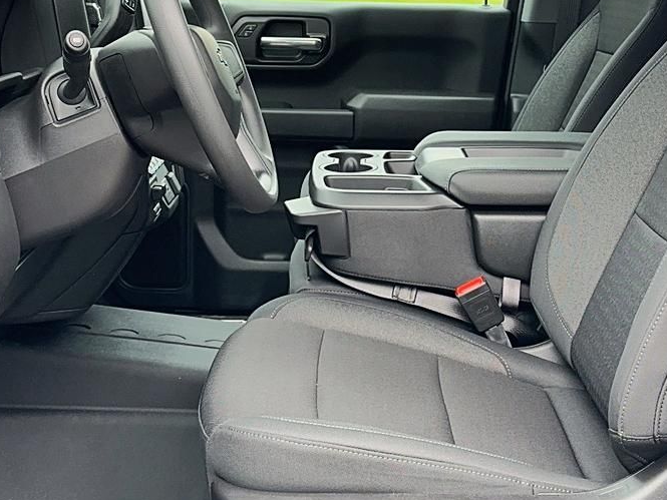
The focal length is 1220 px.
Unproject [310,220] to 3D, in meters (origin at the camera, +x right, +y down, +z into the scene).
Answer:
(-0.04, -0.05, 2.21)

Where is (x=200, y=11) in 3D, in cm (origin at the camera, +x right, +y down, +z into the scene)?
(-22, -40, 204)

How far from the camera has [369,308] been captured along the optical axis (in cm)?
204

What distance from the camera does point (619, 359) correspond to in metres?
1.50

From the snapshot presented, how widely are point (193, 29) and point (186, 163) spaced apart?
0.24 m

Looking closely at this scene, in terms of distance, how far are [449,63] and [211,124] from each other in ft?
5.97

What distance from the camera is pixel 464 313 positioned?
85.1 inches

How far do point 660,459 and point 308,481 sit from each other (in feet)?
1.35

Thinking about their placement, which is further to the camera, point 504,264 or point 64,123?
point 504,264

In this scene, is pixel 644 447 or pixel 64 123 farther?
pixel 64 123

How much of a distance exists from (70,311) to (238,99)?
0.52 m

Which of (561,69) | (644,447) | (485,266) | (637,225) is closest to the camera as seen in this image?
(644,447)

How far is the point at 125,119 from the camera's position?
1862 millimetres

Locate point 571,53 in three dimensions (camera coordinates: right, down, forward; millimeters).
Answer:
(586, -485, 2964)

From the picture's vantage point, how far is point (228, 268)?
3.06 metres

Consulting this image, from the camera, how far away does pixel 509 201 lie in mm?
2234

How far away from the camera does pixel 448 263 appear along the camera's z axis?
87.2 inches

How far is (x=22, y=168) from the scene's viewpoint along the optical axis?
70.4 inches

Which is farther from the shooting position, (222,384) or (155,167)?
(155,167)

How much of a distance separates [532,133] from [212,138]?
3.28 ft

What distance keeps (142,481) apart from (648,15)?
145 centimetres

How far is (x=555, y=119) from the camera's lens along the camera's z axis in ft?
9.52

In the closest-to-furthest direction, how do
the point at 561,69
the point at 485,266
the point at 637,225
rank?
the point at 637,225 < the point at 485,266 < the point at 561,69
